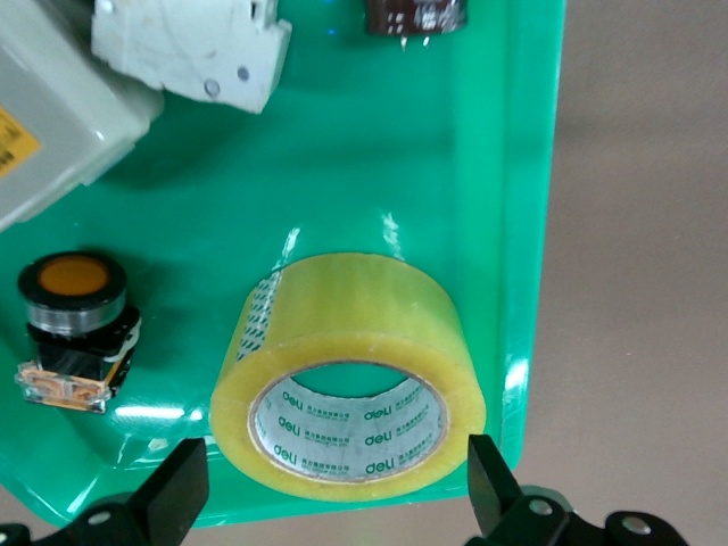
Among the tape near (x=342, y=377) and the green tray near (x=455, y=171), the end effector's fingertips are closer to the tape.
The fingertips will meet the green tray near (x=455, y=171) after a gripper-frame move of 43 mm right, 101 mm up and 6 mm forward.
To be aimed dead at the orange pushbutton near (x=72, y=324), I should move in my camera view up.
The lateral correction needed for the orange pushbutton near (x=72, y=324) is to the left.
